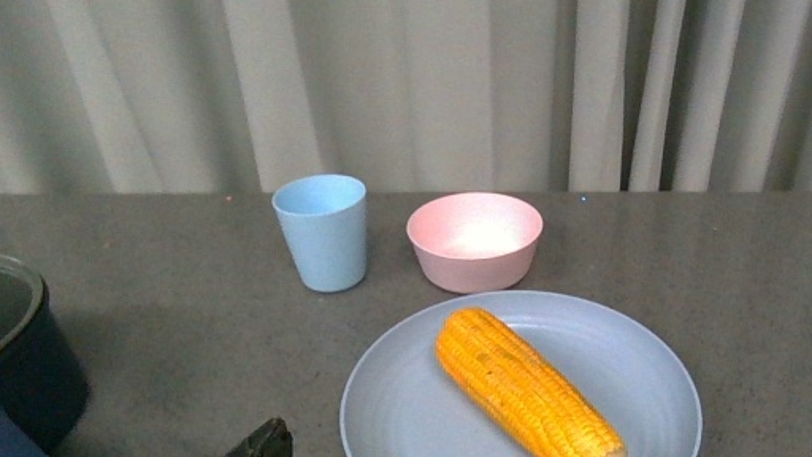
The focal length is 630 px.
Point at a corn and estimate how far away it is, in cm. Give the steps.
Location: (506, 378)
Edge pixels: (503, 427), (558, 369)
Span in pixels = sqrt((558 - 503)^2 + (427 - 369)^2) = 80 px
Physical span: about 4.8 cm
Distance = focal length * physical span / span in pixels = 630 * 4.8 / 80 = 37.8 cm
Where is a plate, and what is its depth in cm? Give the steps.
Location: (425, 451)
Edge pixels: (341, 423), (701, 423)
Span in pixels = 701 - 341 = 360 px
Physical span: about 21.6 cm
Distance = focal length * physical span / span in pixels = 630 * 21.6 / 360 = 37.8 cm
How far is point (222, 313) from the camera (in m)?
0.52
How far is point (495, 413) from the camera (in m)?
0.38
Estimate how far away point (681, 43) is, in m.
0.63
